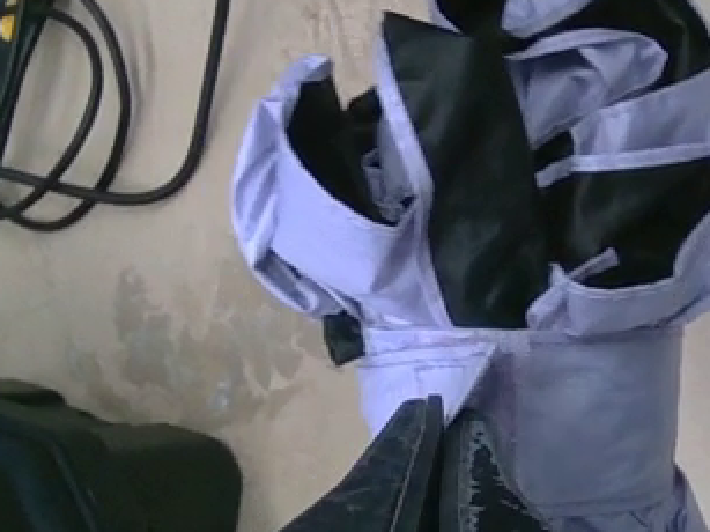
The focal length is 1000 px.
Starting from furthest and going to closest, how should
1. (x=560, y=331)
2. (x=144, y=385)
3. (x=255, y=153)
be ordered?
(x=144, y=385) > (x=255, y=153) > (x=560, y=331)

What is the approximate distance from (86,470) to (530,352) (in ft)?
0.924

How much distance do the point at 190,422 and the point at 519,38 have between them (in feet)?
1.224

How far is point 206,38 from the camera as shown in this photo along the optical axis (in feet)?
1.656

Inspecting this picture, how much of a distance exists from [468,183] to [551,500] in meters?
0.052

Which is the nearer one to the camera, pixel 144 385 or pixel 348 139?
pixel 348 139

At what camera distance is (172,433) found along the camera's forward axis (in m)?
0.481

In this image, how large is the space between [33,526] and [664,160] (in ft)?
0.968

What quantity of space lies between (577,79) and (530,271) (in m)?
0.034

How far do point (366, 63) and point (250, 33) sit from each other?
6.9 cm

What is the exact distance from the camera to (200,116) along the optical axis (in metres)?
0.495

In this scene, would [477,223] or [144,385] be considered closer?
[477,223]

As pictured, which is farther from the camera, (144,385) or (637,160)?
(144,385)

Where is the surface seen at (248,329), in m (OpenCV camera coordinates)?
(-0.048, 0.030, 0.486)

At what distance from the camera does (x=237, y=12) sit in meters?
0.494

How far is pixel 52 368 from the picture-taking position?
22.08 inches

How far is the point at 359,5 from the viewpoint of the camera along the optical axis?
454 millimetres

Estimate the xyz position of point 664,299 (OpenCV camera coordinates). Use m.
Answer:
(0.049, 0.005, 0.153)

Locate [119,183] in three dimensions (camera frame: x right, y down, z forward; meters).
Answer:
(-0.119, -0.042, 0.535)

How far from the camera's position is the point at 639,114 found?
0.159 m

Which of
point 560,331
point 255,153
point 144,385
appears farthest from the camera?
point 144,385

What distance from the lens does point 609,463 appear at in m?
0.156

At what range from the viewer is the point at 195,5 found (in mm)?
509
